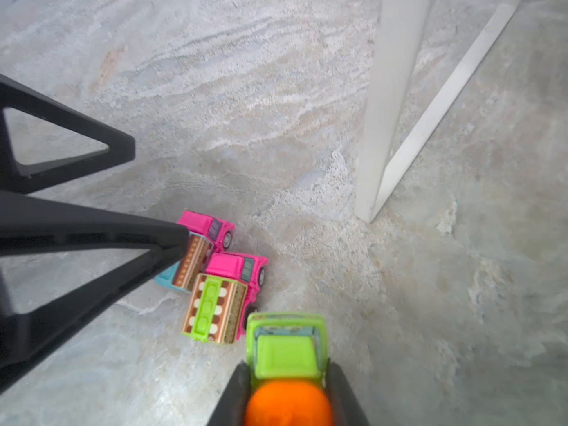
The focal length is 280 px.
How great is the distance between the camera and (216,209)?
0.20m

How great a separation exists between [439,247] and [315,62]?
0.17 meters

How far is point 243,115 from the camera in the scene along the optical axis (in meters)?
0.22

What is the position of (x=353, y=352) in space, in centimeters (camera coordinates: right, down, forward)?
(3.8, 7.2, 14.8)

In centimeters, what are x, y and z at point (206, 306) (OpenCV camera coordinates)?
(-3.9, 4.4, 13.7)

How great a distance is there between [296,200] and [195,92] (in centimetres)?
13.2

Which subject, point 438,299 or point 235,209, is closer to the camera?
point 438,299

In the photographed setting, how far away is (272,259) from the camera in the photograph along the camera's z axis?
175 mm

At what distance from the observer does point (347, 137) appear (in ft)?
0.65

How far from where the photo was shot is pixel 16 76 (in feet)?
0.95

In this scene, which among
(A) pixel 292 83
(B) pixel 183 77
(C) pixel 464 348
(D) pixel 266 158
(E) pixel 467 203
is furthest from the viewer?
(B) pixel 183 77

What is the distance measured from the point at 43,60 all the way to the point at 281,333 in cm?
36.9

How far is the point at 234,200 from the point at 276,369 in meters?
0.13

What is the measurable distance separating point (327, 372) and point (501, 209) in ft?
0.49

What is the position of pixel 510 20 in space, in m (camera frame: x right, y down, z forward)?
(0.175, -0.138, 0.215)

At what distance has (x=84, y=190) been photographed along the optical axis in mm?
220

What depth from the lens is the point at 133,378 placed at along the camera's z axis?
16.2 centimetres

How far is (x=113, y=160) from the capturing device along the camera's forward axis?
7.05 inches

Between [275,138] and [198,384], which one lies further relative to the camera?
[275,138]

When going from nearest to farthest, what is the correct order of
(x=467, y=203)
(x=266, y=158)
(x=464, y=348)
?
(x=464, y=348) < (x=467, y=203) < (x=266, y=158)

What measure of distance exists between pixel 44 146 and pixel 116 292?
215 mm

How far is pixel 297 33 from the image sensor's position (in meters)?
0.25

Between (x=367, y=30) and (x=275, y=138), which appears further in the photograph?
(x=367, y=30)
